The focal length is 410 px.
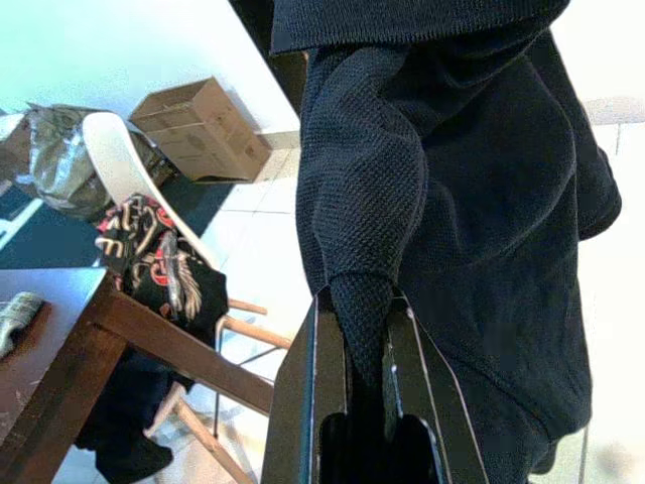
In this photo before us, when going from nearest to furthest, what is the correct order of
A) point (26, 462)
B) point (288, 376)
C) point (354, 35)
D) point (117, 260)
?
point (288, 376), point (354, 35), point (26, 462), point (117, 260)

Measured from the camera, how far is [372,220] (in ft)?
0.290

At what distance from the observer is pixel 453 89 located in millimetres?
136

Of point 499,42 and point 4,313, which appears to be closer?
point 499,42

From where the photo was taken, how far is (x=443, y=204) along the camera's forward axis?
13.4 centimetres

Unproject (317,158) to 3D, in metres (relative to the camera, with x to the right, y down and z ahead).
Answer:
(-0.002, -0.022, 0.110)

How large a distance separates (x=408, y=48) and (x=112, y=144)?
2.373 ft

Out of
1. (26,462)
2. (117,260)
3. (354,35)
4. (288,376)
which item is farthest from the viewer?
(117,260)

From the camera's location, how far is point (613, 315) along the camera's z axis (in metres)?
0.864

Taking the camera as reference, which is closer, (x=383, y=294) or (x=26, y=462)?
(x=383, y=294)

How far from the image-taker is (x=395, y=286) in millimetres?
87

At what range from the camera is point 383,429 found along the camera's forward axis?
0.238ft

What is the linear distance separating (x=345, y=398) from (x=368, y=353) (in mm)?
13

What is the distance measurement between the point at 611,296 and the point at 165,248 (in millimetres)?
934

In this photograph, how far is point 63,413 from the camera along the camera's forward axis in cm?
40.8

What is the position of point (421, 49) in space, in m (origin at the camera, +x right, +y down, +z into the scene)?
(0.031, -0.061, 0.128)

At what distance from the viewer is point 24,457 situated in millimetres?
376

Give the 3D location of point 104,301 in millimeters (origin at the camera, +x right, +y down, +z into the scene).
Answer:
(-244, 67, 449)

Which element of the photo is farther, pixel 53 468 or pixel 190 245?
pixel 190 245

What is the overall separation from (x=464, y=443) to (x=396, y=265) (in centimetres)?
3.7

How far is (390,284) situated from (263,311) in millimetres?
1134

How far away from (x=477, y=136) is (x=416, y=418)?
0.120 meters

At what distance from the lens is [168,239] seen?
0.720m
